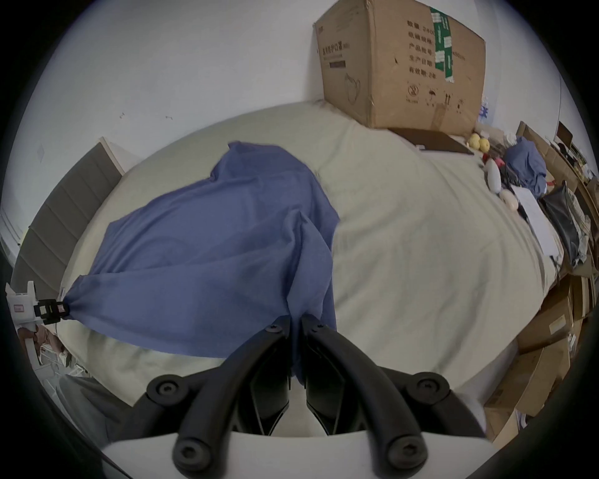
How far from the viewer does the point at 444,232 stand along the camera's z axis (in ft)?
0.661

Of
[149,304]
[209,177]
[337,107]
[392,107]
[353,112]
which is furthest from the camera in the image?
[337,107]

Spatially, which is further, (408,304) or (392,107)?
(392,107)

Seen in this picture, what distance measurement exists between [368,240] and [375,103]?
0.452m

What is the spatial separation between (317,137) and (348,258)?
14.41 inches

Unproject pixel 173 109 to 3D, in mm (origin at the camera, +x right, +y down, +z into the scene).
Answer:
(-743, -769, 677)

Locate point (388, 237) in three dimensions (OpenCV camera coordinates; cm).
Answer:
(11.5, -0.4, 21.2)

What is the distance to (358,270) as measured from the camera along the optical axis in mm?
192

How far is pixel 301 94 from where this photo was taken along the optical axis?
2.566 feet

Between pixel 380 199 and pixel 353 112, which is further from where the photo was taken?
pixel 353 112

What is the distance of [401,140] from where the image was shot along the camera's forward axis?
1.243ft

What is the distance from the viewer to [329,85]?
644 millimetres

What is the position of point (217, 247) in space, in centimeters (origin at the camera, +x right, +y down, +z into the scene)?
(-11.7, 1.1, 23.7)

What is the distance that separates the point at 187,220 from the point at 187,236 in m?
0.035

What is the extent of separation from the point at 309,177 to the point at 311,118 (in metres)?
0.436

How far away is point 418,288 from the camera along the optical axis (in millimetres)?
166

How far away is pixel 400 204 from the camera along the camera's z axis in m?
0.242

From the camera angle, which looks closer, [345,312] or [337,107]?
[345,312]

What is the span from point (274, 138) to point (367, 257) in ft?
1.384

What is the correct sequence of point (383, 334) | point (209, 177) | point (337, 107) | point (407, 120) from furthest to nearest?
point (337, 107)
point (407, 120)
point (209, 177)
point (383, 334)

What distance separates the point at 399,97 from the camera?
356 millimetres

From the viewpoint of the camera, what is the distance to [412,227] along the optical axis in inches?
8.48

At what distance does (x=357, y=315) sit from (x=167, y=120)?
1304 millimetres
